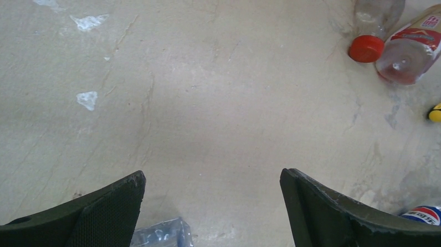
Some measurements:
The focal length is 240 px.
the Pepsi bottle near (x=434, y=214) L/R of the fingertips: right
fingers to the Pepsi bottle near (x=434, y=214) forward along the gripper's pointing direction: 5.5 cm
